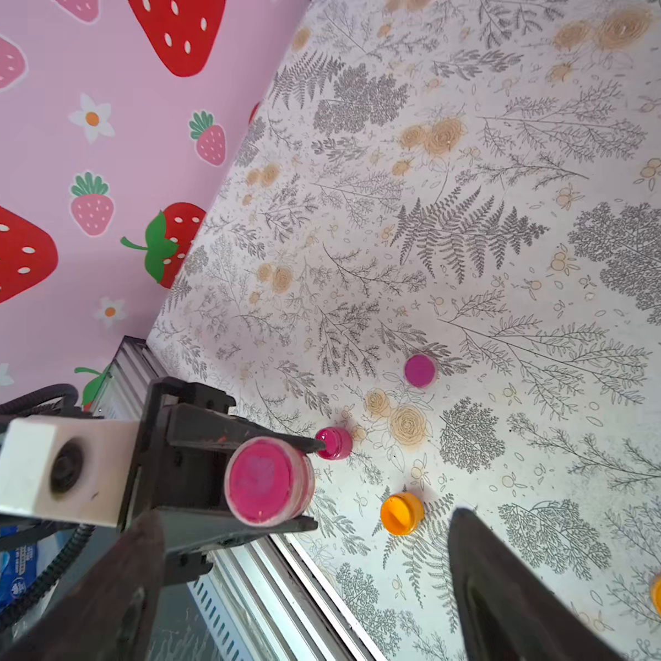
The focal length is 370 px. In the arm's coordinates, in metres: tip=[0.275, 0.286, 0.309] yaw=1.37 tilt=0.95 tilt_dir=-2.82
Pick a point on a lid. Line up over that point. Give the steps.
Lid: at (264, 487)
Where the gripper would land: (496, 480)
Gap right in the picture ≈ -0.045 m
Gap up in the picture ≈ 0.007 m
Picture right, in the arm's axes = (cos(yaw), sin(yaw)) = (cos(1.37), sin(1.37)) = (0.199, 0.980)
Picture up, in the arm's axes = (-sin(yaw), cos(yaw)) = (-0.980, 0.199)
Move = gap right · picture right + gap up · picture up = -0.045 · (0.199, 0.980) + 0.007 · (-0.980, 0.199) = (-0.016, -0.043) m
New position = tip + move = (0.275, 0.286) + (-0.016, -0.043) = (0.259, 0.243) m
Distance to move = √((-0.016)² + (-0.043)²) = 0.046 m
Lined up already (within 0.02 m)? 0.046 ≥ 0.02, so no
